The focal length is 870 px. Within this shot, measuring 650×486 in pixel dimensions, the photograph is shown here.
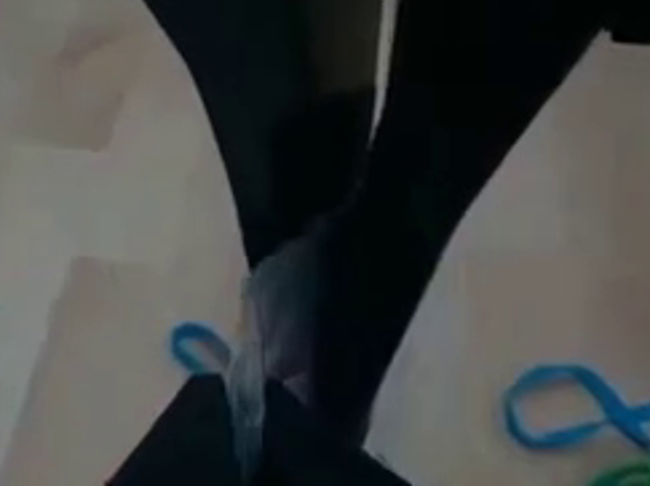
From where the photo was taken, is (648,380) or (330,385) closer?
(330,385)

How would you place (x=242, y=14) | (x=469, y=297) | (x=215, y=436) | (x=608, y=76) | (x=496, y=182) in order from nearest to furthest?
(x=215, y=436)
(x=242, y=14)
(x=469, y=297)
(x=496, y=182)
(x=608, y=76)

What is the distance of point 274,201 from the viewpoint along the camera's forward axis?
11.8 cm

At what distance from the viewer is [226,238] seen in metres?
0.392

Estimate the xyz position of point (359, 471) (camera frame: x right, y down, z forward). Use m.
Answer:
(0.003, 0.020, 0.079)

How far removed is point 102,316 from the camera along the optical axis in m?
0.362

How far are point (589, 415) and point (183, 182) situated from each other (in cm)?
19.8

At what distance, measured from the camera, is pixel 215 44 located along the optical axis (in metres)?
0.109

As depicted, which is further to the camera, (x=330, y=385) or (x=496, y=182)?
(x=496, y=182)

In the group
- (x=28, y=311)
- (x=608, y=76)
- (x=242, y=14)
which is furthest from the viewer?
(x=608, y=76)

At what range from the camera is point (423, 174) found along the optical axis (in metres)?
0.113

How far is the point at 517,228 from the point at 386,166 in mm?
307

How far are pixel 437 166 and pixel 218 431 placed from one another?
0.147 ft

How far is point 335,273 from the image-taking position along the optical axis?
4.74 inches

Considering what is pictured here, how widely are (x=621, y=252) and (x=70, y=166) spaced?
0.251 meters

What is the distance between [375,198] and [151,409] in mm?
248

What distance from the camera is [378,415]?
35.1 centimetres

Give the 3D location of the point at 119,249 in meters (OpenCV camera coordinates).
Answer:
(-0.093, 0.003, 0.383)

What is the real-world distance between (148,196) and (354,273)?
29.7 cm

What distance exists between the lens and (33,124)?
16.59 inches

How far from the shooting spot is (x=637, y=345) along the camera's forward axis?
1.254 ft

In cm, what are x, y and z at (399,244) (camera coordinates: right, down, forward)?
(0.9, 0.0, 11.7)

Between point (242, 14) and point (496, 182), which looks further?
point (496, 182)
